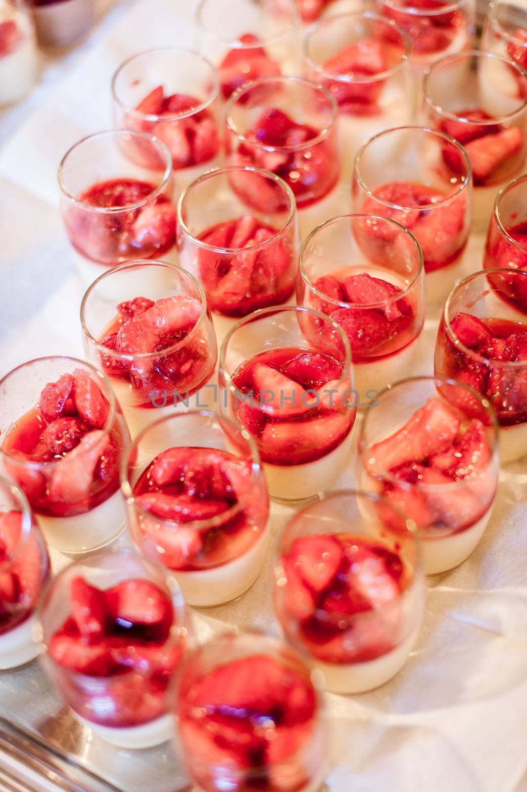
**Looking at this photo, what's the depth of the glass rim at column 126, row 554?
(A) 53.3 cm
(B) 104.0 cm
(C) 14.0 cm
(D) 27.3 cm**
A

**Using depth, how far is the glass rim at column 126, row 554 from the cream dessert at column 116, row 658?
(A) 4.4 cm
(B) 7.5 cm**
A

**what is distance of the glossy red fruit at column 88, row 608 to the camera
(A) 110.1 cm
(B) 51.7 cm
(C) 24.3 cm
(D) 11.4 cm**
B

**Range to the strawberry piece at column 180, row 507?
(A) 25.6 cm
(B) 54.2 cm**
B

